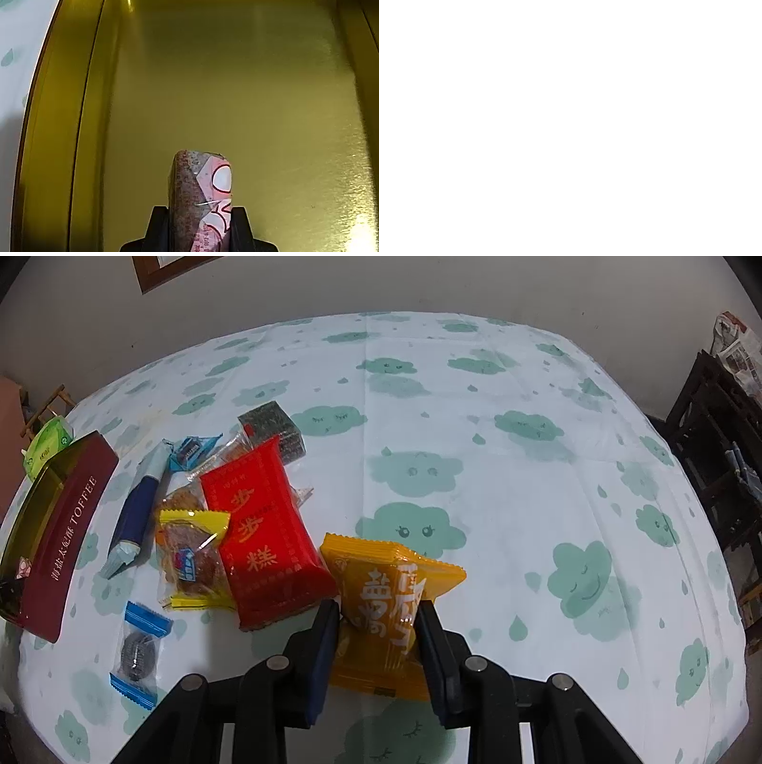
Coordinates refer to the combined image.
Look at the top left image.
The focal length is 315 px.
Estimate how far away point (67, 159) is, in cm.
13.8
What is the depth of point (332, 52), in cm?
16.8
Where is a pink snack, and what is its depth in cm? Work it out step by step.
Pixel: (201, 224)
Opposite edges: (170, 222), (229, 222)
Span in pixels = 229 − 170 = 59 px
Actual span ≈ 2.1 cm
Distance from the camera = focal length × actual span ÷ span in pixels = 315 × 2.1 ÷ 59 = 11.2 cm
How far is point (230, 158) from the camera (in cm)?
14.9
